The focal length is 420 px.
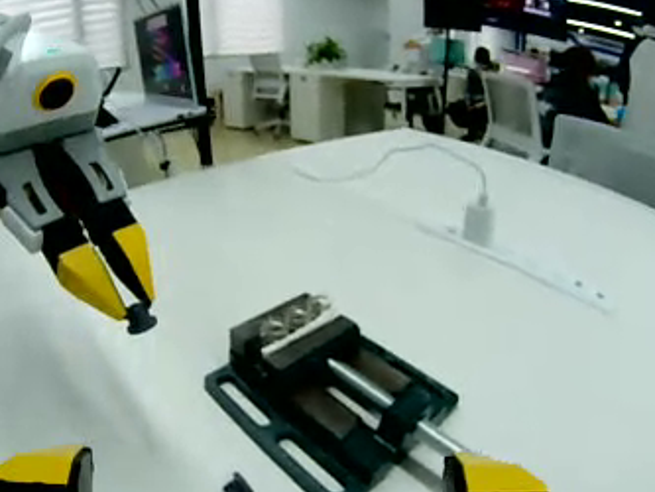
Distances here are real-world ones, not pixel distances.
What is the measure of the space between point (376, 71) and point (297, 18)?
6.084ft

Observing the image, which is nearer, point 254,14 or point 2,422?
point 2,422

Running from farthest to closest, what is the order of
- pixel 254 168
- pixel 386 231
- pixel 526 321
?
pixel 254 168 > pixel 386 231 > pixel 526 321

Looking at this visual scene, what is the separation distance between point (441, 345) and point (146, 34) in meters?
0.988

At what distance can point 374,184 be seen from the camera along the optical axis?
0.753 m

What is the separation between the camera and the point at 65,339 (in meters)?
0.326

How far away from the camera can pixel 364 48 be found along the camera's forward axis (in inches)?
244.59

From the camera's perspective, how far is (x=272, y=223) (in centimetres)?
57.8

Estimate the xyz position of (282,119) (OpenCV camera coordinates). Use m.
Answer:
(-0.475, -1.422, 4.512)

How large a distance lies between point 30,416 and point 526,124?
93.95 inches

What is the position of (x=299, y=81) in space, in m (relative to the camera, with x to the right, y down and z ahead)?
(-0.233, -1.651, 3.972)

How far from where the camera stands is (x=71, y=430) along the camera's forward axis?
9.46 inches

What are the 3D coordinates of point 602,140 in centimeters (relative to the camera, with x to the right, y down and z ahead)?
(74.0, -27.6, 90.7)

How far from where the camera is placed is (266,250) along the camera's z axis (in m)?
0.503

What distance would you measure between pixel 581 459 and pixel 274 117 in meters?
4.758

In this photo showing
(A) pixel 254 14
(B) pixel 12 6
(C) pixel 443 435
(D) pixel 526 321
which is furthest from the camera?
(A) pixel 254 14

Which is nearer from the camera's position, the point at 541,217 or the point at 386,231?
the point at 386,231

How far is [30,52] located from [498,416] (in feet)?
1.306

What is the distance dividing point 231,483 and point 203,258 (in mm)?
307

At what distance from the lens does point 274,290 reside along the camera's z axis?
1.402 ft

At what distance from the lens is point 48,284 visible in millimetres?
405

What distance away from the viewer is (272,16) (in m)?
4.922

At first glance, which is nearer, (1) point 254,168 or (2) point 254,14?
(1) point 254,168
